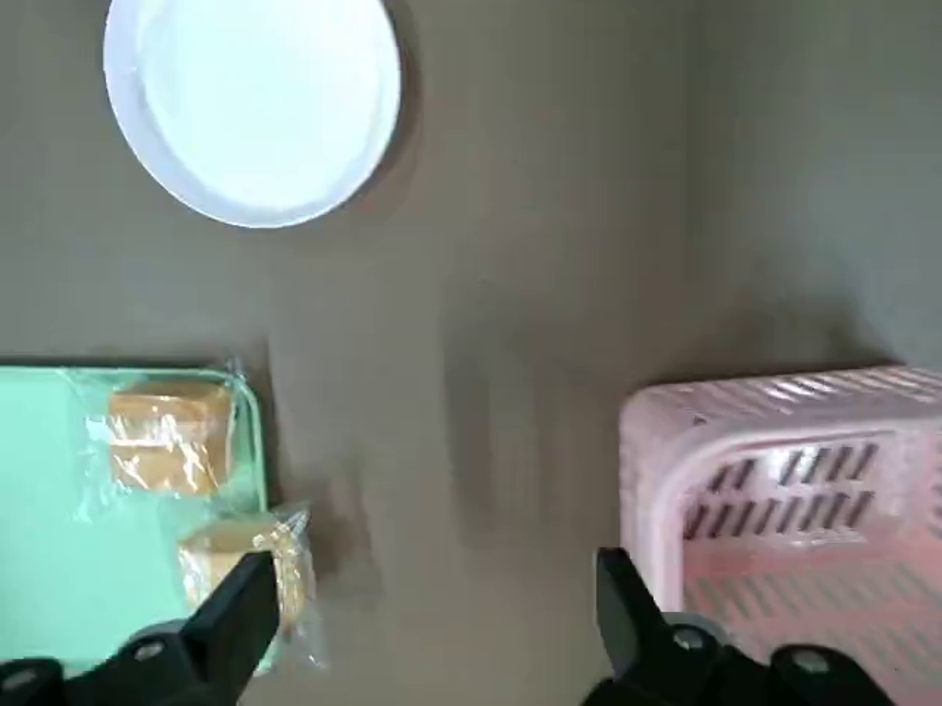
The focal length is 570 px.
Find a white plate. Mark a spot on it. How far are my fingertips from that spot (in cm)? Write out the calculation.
Where the fingertips would meet: pixel (441, 555), depth ≈ 15.6 cm
White plate: pixel (253, 103), depth ≈ 37.6 cm
Ahead = object depth − fingertip depth = 37.6 − 15.6 = 22.0 cm
Right of the fingertips ≈ -13.7 cm
Down from the fingertips ≈ -22.2 cm
Straight-line distance = √(ahead² + right² + down²) = √(22.0² + (-13.7)² + (-22.2)²) = 34.1 cm
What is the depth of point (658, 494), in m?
0.28
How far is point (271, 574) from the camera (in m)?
0.14
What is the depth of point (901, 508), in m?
0.44
